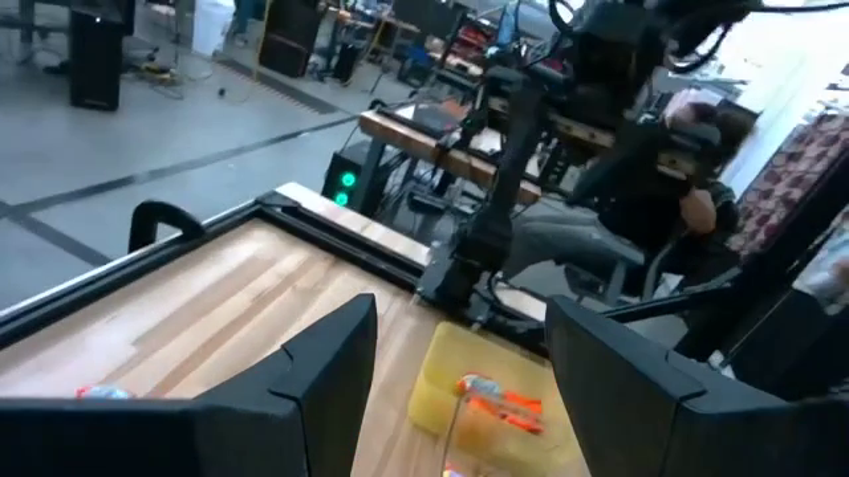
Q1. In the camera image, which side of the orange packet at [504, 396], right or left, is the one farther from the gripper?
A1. right

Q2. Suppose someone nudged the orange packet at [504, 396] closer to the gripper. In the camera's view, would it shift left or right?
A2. left

